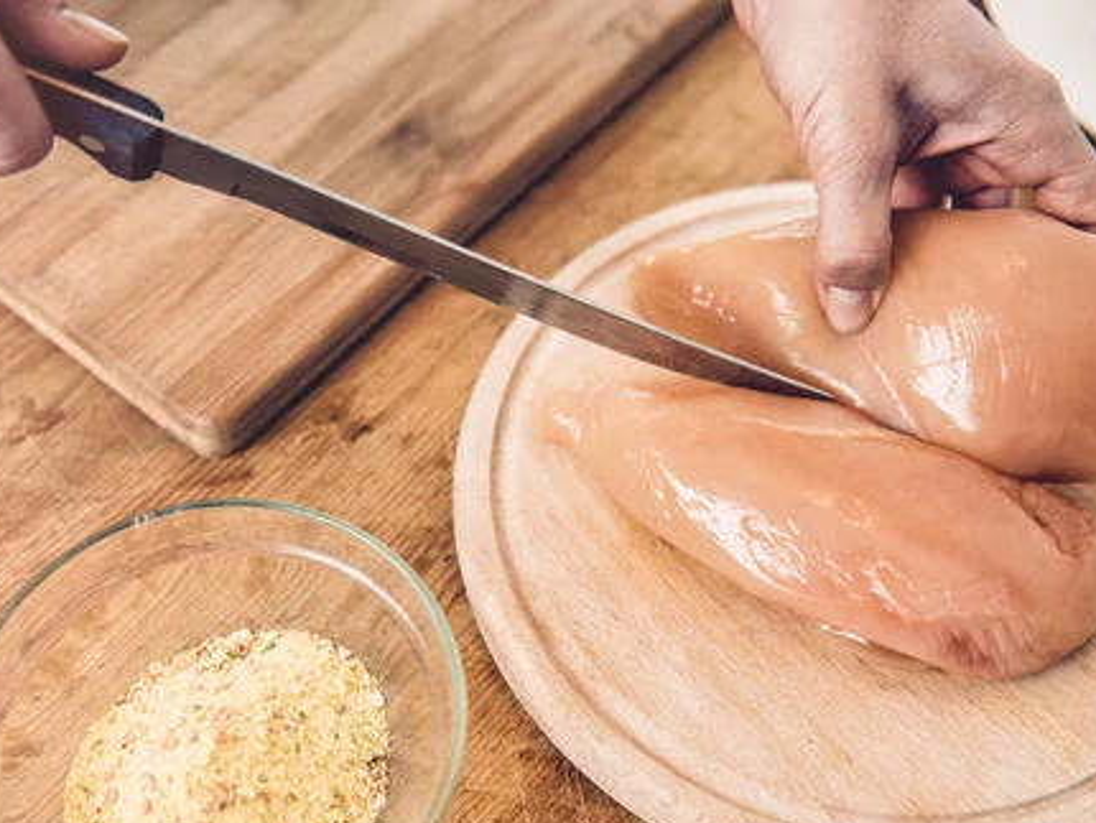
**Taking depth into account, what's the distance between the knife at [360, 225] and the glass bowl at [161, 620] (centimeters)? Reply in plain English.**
My estimate is 13.9 cm.

